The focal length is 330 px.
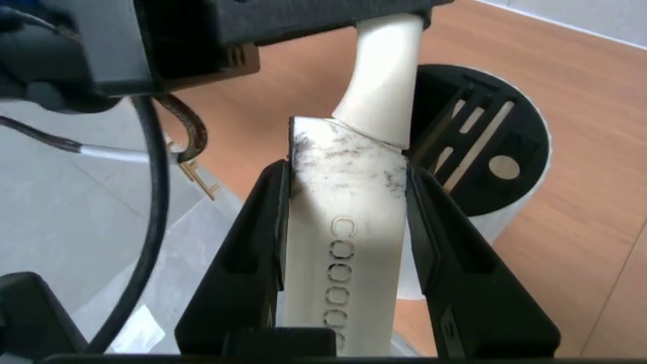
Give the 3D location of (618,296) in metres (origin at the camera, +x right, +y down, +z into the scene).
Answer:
(0.333, 0.130, 0.368)

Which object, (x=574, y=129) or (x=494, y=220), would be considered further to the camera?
(x=574, y=129)

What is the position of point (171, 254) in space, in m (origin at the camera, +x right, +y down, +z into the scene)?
(-0.661, 0.331, 1.485)

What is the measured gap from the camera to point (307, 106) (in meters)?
0.59

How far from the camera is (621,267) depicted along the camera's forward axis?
38.4cm

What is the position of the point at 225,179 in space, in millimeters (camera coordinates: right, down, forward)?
(-146, -1, 520)

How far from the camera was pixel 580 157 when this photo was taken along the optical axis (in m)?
0.47

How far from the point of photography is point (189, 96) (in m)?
0.65

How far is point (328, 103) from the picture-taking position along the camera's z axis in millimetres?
584

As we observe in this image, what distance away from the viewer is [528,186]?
8.91 inches

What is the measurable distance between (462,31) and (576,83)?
0.22m

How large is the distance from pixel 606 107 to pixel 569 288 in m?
0.31

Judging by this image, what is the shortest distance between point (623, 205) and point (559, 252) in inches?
4.45

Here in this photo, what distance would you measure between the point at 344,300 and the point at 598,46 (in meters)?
0.71

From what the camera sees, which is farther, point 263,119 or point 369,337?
point 263,119

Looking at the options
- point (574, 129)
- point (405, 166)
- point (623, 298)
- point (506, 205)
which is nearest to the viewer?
point (405, 166)

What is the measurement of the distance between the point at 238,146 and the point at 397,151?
46.7 cm

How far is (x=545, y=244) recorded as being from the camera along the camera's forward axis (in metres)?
0.41

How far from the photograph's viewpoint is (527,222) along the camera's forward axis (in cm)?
42.5

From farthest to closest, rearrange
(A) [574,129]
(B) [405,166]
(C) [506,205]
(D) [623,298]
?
(A) [574,129] → (D) [623,298] → (C) [506,205] → (B) [405,166]

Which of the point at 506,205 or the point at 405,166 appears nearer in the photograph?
the point at 405,166

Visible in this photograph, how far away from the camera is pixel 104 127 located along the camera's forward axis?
1000 millimetres

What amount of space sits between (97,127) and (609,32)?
1.24 meters
